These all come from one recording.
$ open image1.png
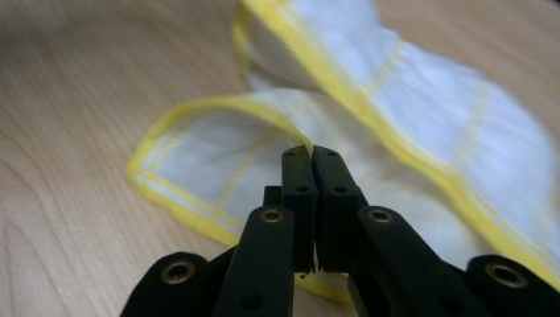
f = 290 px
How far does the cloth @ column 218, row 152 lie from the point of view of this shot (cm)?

14.3

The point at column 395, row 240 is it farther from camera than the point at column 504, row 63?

No.

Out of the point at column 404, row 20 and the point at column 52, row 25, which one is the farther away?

point at column 404, row 20

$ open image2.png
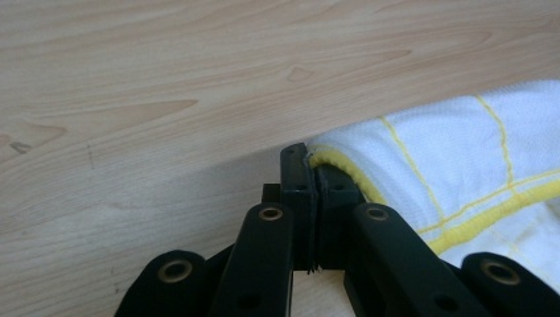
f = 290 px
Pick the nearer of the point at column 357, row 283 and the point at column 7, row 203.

point at column 357, row 283

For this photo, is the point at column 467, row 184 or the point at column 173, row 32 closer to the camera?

point at column 467, row 184

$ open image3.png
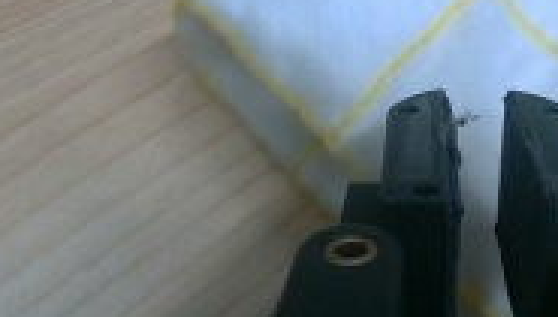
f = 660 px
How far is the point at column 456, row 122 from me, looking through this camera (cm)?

10.2

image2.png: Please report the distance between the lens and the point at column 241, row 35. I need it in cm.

20.7

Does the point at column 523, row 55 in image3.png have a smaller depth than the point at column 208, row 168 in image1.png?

Yes.

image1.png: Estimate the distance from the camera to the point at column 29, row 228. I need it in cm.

12.4

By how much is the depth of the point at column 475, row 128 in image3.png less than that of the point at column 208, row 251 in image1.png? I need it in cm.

2.1

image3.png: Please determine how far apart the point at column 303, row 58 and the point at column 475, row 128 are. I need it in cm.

3.1

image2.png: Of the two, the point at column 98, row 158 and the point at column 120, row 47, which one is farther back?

point at column 120, row 47

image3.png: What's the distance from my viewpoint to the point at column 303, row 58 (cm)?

11.1

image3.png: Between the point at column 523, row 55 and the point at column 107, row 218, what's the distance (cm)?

8.1

